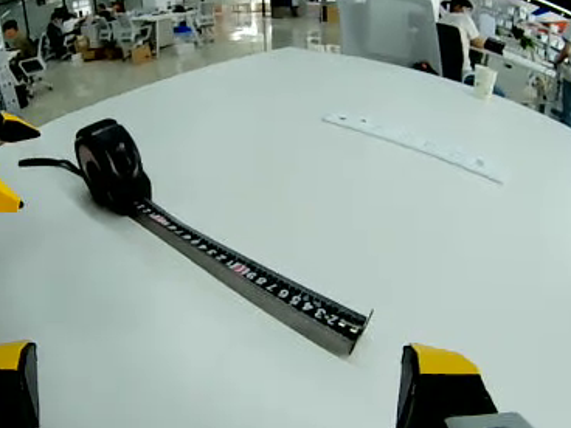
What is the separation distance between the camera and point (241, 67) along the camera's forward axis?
2.620 feet

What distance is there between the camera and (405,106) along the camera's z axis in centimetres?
57.8

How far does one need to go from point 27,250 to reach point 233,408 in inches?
9.74

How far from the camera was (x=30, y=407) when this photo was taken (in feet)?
0.221

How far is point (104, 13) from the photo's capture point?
164.09 inches

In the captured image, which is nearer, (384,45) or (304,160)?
(304,160)

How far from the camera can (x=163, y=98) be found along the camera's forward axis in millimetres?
592

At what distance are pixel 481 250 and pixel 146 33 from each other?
5.196 meters

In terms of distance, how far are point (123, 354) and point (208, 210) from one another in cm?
16.4

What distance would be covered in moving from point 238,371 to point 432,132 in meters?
0.456

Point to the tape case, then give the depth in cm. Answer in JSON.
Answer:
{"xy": [109, 165], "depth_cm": 26.9}

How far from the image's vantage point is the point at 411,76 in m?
0.772

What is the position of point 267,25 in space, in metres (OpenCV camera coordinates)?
(-0.171, -2.959, 4.590)

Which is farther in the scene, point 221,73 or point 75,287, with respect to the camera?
point 221,73

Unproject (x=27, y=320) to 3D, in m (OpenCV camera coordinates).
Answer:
(-0.193, 0.089, 0.187)

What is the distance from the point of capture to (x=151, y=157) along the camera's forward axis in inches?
15.46

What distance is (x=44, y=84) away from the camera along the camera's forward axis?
3.266 m

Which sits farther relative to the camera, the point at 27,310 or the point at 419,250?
the point at 419,250
